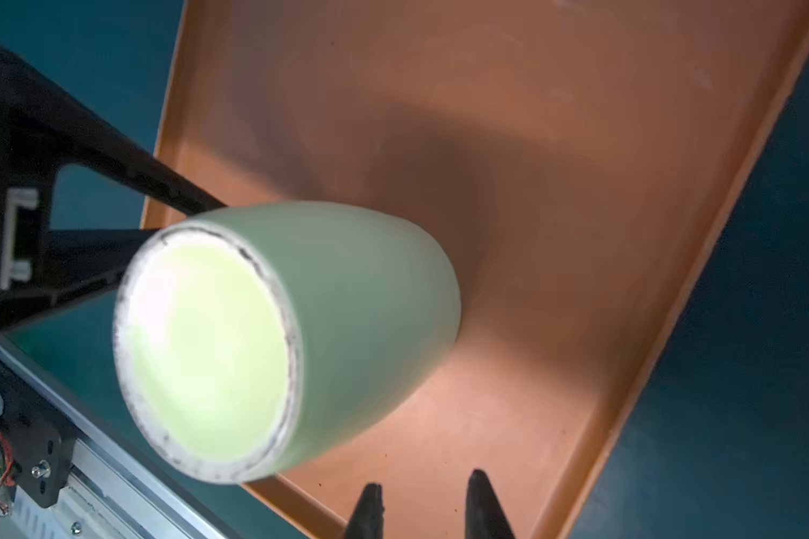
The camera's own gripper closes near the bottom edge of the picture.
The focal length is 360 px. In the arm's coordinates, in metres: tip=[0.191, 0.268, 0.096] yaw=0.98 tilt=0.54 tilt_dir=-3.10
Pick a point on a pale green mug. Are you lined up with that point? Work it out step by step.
Pale green mug: pixel (226, 370)
Spot straight below the gripper: (463, 406)
Error right in the image ~ -0.039 m
Error up in the image ~ 0.034 m
Image right, in the arm's axes = (cos(yaw), sin(yaw)) = (cos(0.98), sin(0.98)) = (0.557, 0.830)
Image up, in the arm's axes = (-sin(yaw), cos(yaw)) = (-0.830, 0.557)
Move = error right * image right + error up * image up = -0.039 * (0.557, 0.830) + 0.034 * (-0.830, 0.557) = (-0.050, -0.013) m
New position = tip + move = (0.191, 0.268) + (-0.050, -0.013) = (0.141, 0.255) m
Length of the move = sqrt((-0.050)**2 + (-0.013)**2) = 0.052 m
Lined up (within 0.02 m)? 0.052 >= 0.02, so no
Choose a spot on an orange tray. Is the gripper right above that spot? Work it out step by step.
Orange tray: pixel (561, 130)
Spot straight below the gripper: (463, 406)
Error right in the image ~ 0.041 m
Error up in the image ~ 0.115 m
Image right, in the arm's axes = (cos(yaw), sin(yaw)) = (cos(0.98), sin(0.98)) = (0.557, 0.830)
Image up, in the arm's axes = (-sin(yaw), cos(yaw)) = (-0.830, 0.557)
Move = error right * image right + error up * image up = 0.041 * (0.557, 0.830) + 0.115 * (-0.830, 0.557) = (-0.073, 0.098) m
New position = tip + move = (0.191, 0.268) + (-0.073, 0.098) = (0.118, 0.366) m
Length of the move = sqrt((-0.073)**2 + 0.098**2) = 0.122 m
Lined up (within 0.02 m)? 0.122 >= 0.02, so no
